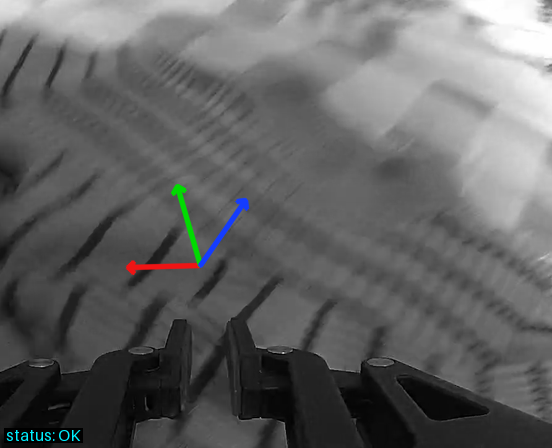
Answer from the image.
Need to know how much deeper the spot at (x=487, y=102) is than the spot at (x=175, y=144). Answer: about 8.9 cm
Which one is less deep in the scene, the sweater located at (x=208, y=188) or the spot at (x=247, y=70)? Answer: the sweater located at (x=208, y=188)
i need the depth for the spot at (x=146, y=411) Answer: about 8.4 cm
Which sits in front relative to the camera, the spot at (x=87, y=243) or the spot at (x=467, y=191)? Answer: the spot at (x=87, y=243)
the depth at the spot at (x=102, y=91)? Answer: about 28.7 cm
